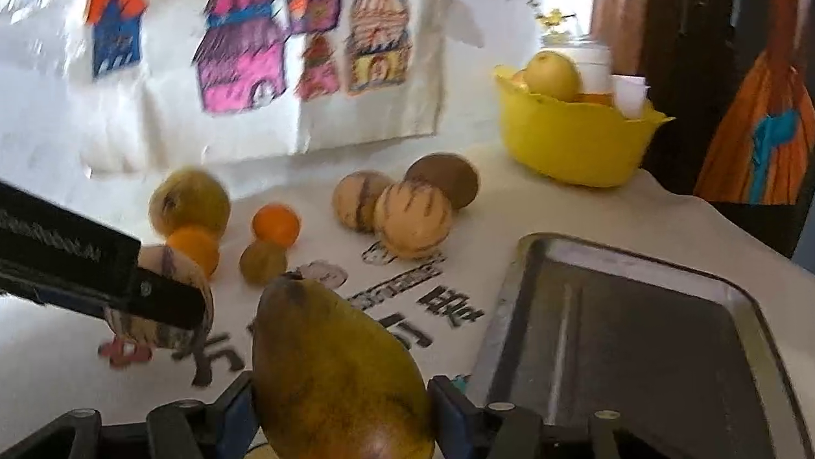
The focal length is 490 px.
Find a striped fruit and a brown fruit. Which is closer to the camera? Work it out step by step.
Striped fruit: at (413, 211), depth ≈ 31.4 cm
Brown fruit: at (446, 171), depth ≈ 38.7 cm
Compare the depths: 31.4 < 38.7
Closer to the camera: striped fruit
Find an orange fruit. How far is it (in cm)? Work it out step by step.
Pixel: (273, 223)
Edges: (254, 215), (299, 232)
Apparent span = √((299 - 254)² + (232 - 215)²) = 48 px
Actual span ≈ 3.4 cm
Distance = focal length · actual span / apparent span = 490 · 3.4 / 48 = 34.7 cm
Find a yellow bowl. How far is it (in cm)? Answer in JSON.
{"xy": [587, 144], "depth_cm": 43.5}
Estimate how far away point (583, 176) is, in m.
0.466
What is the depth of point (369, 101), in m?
0.444
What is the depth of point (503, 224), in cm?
39.7
